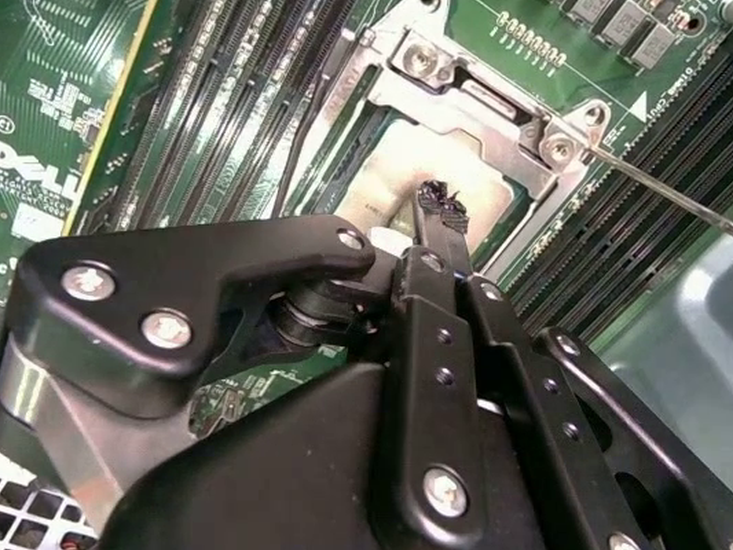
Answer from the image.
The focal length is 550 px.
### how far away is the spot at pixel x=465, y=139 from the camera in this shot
146 millimeters

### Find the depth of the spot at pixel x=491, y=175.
151 millimeters

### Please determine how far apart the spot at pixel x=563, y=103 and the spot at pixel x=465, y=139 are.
29 millimeters

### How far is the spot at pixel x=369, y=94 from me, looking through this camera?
140 millimeters

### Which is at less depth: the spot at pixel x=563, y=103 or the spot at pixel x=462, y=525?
the spot at pixel x=462, y=525

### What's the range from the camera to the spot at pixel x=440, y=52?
135 millimeters

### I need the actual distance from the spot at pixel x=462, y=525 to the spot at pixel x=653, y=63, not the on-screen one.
126 millimeters

